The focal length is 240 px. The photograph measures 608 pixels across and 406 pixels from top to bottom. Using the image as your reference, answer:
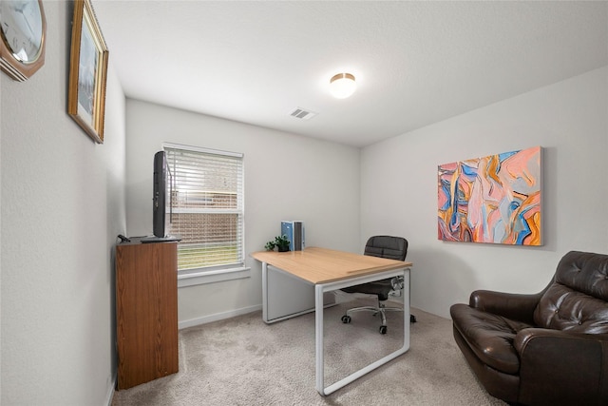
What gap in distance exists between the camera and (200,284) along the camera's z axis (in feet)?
9.23

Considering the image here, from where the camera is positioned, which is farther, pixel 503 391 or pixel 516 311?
pixel 516 311

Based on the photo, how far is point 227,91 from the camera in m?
2.38

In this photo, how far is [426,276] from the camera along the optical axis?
3240mm

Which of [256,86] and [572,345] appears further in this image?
[256,86]

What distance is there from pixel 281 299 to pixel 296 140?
7.26 feet

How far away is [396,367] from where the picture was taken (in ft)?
6.66

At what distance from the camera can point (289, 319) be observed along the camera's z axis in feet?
9.85

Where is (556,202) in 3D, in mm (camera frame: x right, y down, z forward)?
(2294, -9, 2223)

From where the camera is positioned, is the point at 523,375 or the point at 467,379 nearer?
the point at 523,375

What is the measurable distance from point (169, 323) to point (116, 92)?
1924mm

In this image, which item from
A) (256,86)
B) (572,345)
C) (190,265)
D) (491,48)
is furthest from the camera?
(190,265)

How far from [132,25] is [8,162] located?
139 centimetres

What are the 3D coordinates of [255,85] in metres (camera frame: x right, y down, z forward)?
(-0.45, -1.09, 2.26)

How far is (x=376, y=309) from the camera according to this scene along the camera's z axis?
3.06 meters

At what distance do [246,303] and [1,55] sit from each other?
3041 millimetres

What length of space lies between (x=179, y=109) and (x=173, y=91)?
434 mm

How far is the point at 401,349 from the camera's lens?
2.23 meters

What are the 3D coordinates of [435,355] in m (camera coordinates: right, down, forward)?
(1.18, 1.36, 2.19)

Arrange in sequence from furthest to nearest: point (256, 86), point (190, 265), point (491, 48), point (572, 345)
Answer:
point (190, 265) → point (256, 86) → point (491, 48) → point (572, 345)

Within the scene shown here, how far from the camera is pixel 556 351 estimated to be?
1.39m

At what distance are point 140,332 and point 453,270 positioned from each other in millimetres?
3241

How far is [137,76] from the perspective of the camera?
2.12 m
